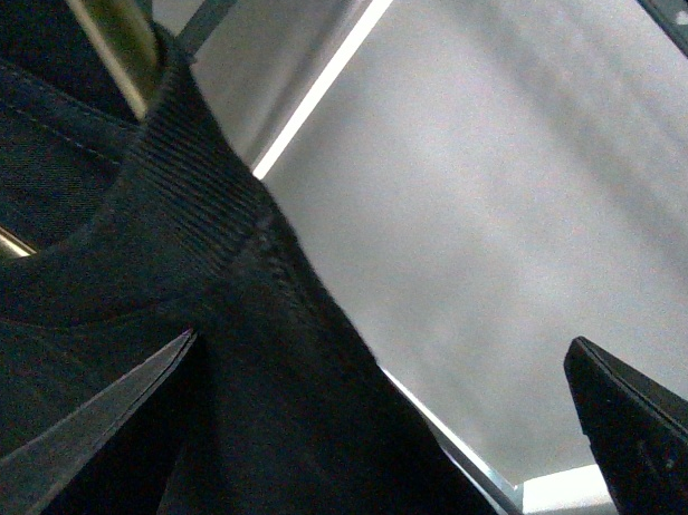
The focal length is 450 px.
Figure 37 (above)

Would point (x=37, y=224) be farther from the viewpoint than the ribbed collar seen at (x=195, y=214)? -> Yes.
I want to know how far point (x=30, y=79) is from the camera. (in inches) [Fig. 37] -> Its depth is about 3.6 in.
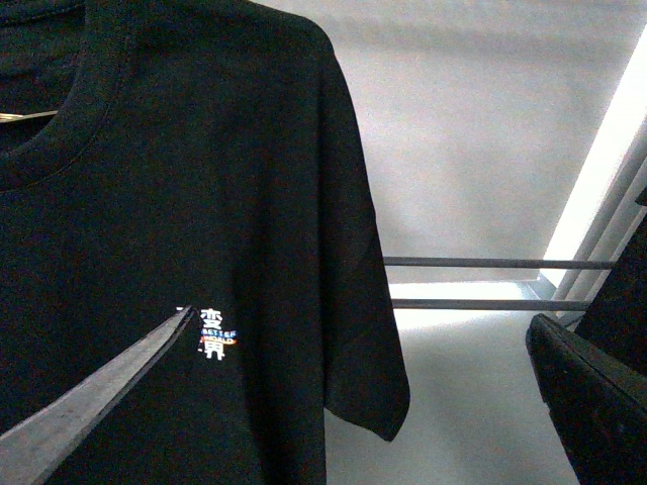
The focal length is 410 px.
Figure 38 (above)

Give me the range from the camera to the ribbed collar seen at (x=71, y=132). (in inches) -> The camera is 8.8 in from the ribbed collar seen at (x=71, y=132).
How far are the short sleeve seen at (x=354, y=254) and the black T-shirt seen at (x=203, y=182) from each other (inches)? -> Estimated: 4.8 in.
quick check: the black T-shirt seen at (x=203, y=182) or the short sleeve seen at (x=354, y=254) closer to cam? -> The black T-shirt is nearer.
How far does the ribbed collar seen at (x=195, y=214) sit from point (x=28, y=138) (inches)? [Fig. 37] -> That's roughly 2.0 in.
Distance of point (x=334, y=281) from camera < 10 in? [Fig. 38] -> No.
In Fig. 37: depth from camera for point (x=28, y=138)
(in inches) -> Around 3.8 in.
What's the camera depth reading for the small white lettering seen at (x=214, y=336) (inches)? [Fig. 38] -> About 11.5 in.
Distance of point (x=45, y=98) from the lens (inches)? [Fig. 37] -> Approximately 3.6 in.
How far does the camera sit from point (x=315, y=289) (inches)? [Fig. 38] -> It's about 11.9 in away.
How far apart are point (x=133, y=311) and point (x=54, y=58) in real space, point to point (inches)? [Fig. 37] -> Roughly 2.2 in.
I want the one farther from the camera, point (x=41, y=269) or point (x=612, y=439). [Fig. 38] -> It's point (x=41, y=269).
